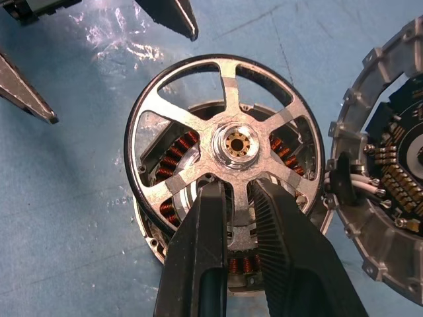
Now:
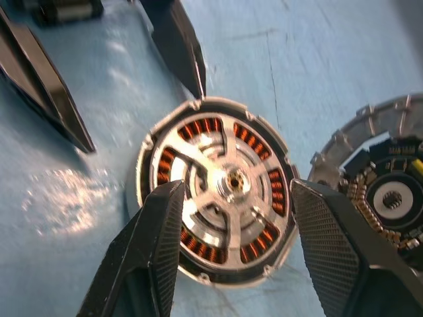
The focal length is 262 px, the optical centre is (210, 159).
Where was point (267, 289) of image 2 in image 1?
hidden
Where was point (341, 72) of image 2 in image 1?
[382, 19]
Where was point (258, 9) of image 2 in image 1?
out of view
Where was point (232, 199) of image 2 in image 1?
moved
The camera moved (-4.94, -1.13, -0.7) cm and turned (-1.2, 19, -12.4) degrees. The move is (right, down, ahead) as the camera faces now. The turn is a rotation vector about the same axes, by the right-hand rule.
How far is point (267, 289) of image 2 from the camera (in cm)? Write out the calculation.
Same point in image 1: hidden, so can't triangulate
Depth ≈ 16.1 cm
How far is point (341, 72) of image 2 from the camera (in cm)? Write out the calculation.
Same point in image 1: (382, 19)
Lens distortion: small
Corrected for the turn = (382, 19) rotated by (1.2, -19, 12.4) degrees = (300, 60)
Shift in x = 300 − 341 = -41 px
Pixels from centre = 300 − 210 = 90 px
Depth = (focal length × move right − pixels from centre × move ahead) / shift = (262 × (-4.94) − 90 × (-0.7)) / (-41) = (-1294.28 − (-63)) / (-41) = -1231.28 / (-41) = 30.0 cm
